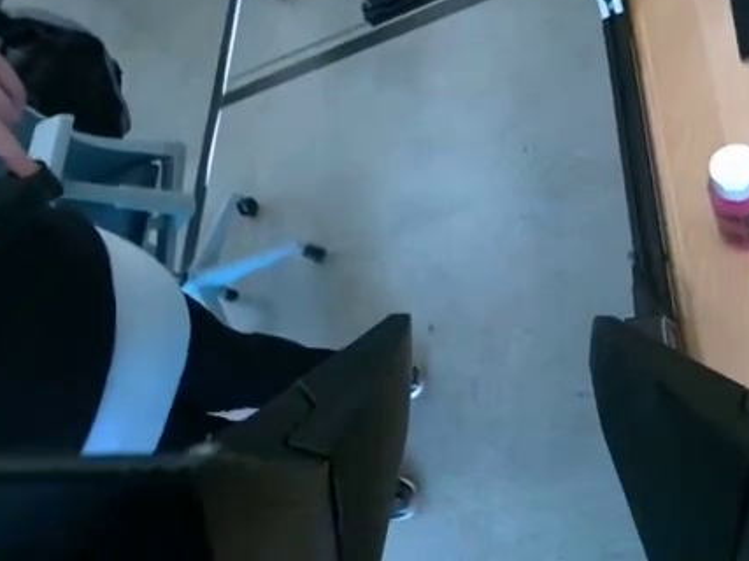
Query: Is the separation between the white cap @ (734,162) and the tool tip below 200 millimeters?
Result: No.
